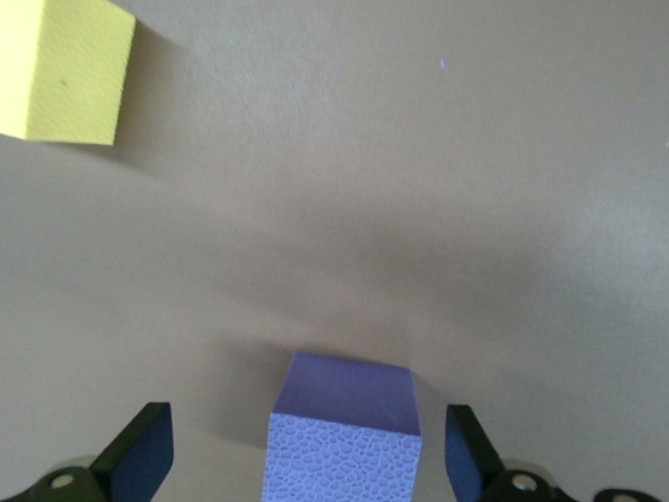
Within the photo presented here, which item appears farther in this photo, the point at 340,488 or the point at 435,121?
the point at 435,121

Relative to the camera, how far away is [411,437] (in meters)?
0.179

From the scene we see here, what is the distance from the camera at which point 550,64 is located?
204 millimetres

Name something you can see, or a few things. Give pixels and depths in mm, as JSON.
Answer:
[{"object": "purple block", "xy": [344, 437], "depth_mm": 181}]

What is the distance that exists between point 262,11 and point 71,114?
92 millimetres

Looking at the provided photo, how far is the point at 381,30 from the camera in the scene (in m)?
0.206

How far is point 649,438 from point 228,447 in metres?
0.218

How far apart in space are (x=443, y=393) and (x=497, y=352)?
3.4 centimetres

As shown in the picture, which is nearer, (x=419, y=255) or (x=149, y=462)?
(x=149, y=462)

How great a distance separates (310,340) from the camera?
235 millimetres

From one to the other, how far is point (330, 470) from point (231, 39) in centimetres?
19.0

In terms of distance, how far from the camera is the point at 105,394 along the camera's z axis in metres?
0.248

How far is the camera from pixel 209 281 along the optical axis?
233mm

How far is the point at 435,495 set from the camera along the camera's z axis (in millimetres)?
247

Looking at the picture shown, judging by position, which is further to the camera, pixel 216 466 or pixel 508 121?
pixel 216 466

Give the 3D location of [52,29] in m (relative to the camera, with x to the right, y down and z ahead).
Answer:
(-0.097, -0.076, 0.160)

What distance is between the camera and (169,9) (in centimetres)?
20.9

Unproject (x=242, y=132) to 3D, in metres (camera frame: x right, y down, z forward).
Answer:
(-0.043, -0.055, 0.218)
